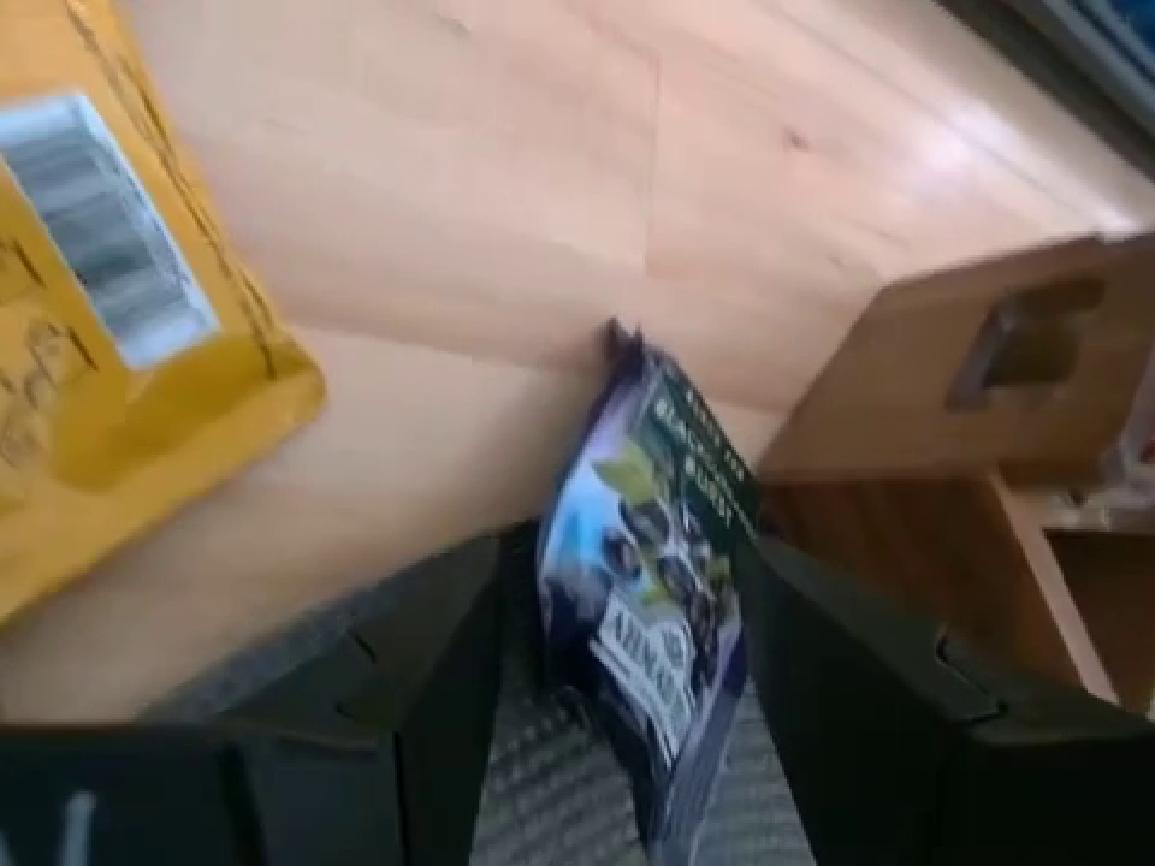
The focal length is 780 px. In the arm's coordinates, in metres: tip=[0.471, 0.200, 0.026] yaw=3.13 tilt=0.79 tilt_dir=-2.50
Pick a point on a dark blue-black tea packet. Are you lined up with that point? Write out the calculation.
Dark blue-black tea packet: at (650, 515)
Going straight down, the gripper lands at: (597, 573)
Offset right in the image ≈ 0.017 m
Offset up in the image ≈ 0.008 m
Image right, in the arm's axes = (cos(yaw), sin(yaw)) = (cos(3.13), sin(3.13)) = (-1.000, 0.012)
Image up, in the arm's axes = (-sin(yaw), cos(yaw)) = (-0.012, -1.000)
Move = offset right × image right + offset up × image up = 0.017 × (-1.000, 0.012) + 0.008 × (-0.012, -1.000) = (-0.017, -0.008) m
Goal = tip + move = (0.471, 0.200) + (-0.017, -0.008) = (0.454, 0.192) m
Distance to move = √((-0.017)² + (-0.008)²) = 0.019 m
Lined up (within 0.02 m)? 0.019 < 0.02, so yes
